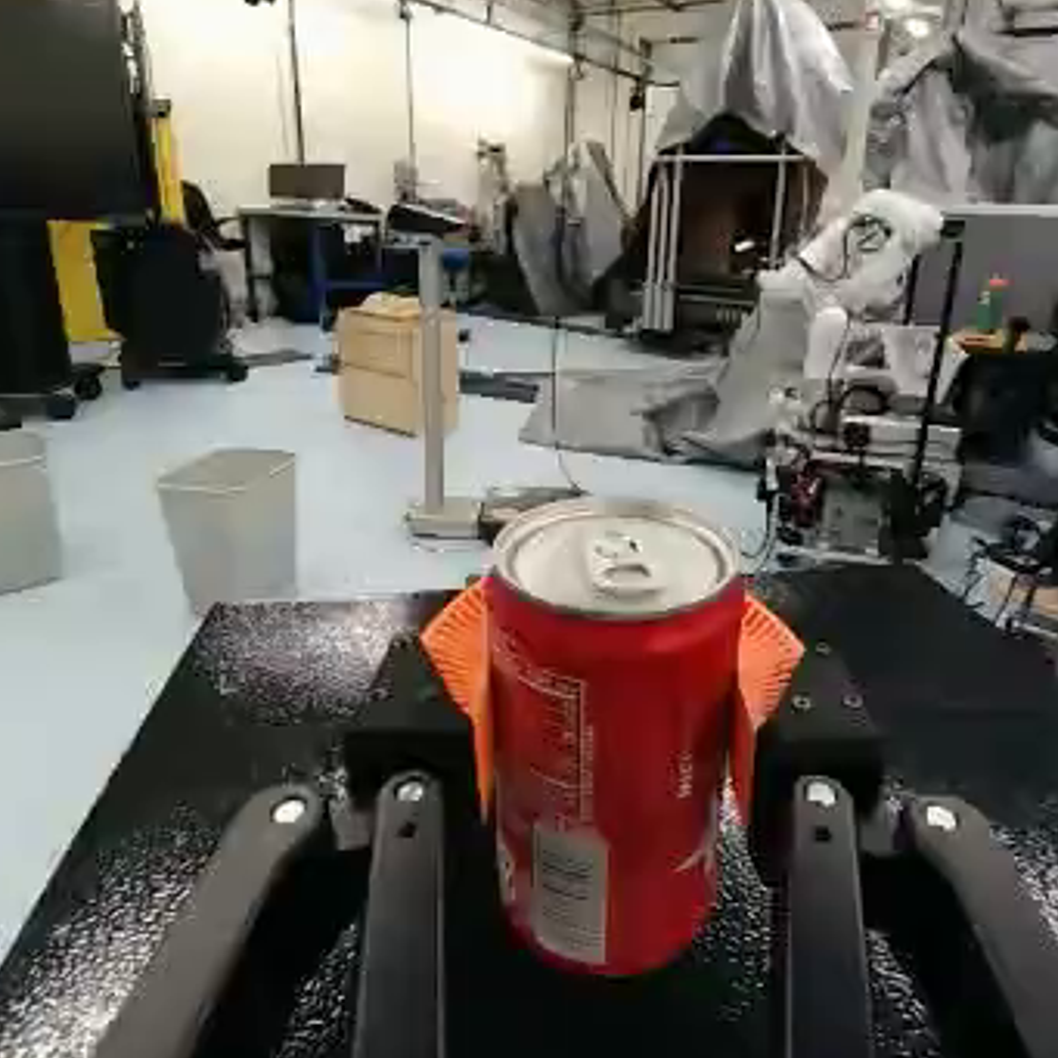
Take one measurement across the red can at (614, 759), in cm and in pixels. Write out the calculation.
Real span ~ 12.2 cm
Opposite edges: (614, 501), (614, 972)
Span in the image = 972 - 501 = 471 px
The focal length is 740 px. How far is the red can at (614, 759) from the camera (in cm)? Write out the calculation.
Depth = focal length * real span / span in the image = 740 * 12.2 / 471 = 19.2 cm
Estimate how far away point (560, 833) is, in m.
0.173
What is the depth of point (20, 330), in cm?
337.3
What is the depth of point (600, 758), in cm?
15.7
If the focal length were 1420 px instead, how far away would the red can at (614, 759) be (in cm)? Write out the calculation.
Depth = focal length * real span / span in the image = 1420 * 12.2 / 471 = 36.8 cm
